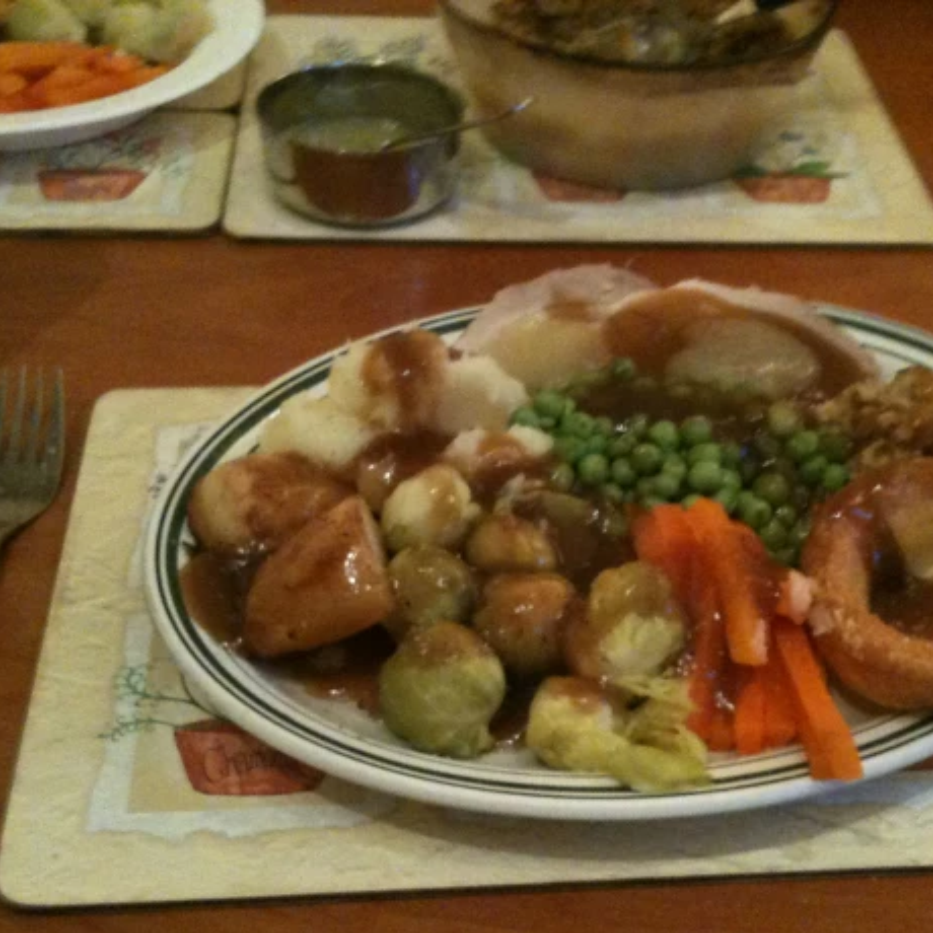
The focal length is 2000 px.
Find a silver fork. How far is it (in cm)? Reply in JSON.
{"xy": [1, 518], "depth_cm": 60.5}
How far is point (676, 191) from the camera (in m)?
0.784
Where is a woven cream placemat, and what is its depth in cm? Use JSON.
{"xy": [329, 836], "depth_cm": 52.0}
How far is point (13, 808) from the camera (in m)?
0.523
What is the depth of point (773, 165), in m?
0.803
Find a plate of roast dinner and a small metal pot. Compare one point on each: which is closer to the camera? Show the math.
Plate of roast dinner: at (629, 550), depth ≈ 57.4 cm
Small metal pot: at (351, 140), depth ≈ 77.4 cm
Depths: 57.4 < 77.4
Closer: plate of roast dinner
